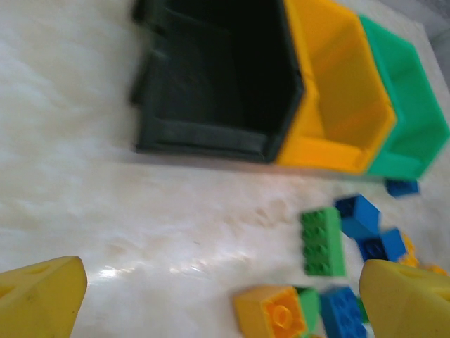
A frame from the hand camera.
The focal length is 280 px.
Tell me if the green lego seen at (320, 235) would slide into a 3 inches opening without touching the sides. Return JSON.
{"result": true}
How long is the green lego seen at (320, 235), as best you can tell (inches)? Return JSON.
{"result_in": 2.4}
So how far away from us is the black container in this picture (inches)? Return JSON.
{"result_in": 10.7}
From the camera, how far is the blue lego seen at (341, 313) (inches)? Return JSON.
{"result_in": 9.8}
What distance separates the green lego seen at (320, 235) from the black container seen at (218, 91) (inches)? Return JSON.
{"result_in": 6.7}
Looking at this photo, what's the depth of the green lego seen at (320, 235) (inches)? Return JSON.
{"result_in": 10.2}
